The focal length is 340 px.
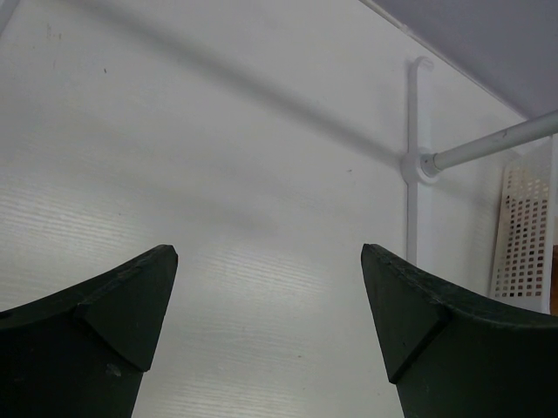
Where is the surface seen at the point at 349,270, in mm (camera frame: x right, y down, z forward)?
(86, 72, 436)

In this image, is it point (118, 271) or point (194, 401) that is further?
point (194, 401)

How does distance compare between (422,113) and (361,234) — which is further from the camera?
(422,113)

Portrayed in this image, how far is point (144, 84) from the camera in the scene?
0.355m

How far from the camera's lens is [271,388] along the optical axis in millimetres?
365

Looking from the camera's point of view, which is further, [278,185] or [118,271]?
[278,185]

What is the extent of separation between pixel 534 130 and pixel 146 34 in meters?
0.431

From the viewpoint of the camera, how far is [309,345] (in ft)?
1.293

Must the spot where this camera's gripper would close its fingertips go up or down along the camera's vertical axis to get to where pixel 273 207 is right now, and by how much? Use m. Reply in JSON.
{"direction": "up", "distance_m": 0.023}

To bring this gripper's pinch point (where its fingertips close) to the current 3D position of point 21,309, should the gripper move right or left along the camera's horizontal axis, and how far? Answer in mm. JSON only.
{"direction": "left", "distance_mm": 57}

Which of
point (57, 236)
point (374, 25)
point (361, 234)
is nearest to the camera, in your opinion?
point (57, 236)

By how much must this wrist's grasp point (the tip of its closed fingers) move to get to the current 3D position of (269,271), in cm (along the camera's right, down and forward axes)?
(-0.7, 4.9, 23.6)

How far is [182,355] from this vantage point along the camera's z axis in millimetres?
330

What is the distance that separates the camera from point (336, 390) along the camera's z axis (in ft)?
1.313

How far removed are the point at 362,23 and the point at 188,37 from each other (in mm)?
282

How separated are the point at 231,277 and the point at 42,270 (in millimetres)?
171

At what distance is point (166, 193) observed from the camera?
1.142ft

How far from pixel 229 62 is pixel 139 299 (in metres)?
0.359

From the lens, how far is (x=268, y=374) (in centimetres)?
36.6

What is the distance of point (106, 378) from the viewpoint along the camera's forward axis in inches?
3.64

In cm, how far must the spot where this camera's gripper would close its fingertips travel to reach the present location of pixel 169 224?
22.3

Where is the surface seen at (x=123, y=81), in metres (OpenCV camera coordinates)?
(-0.162, -0.136, 0.346)

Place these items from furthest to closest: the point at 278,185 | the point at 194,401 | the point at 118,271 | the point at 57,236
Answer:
the point at 278,185 → the point at 194,401 → the point at 57,236 → the point at 118,271

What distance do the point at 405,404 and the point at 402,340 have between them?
19 millimetres

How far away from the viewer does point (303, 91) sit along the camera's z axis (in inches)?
17.66

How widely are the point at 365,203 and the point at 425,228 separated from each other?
99 millimetres

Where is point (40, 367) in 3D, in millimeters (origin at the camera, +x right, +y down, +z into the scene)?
(-48, 31, 67)
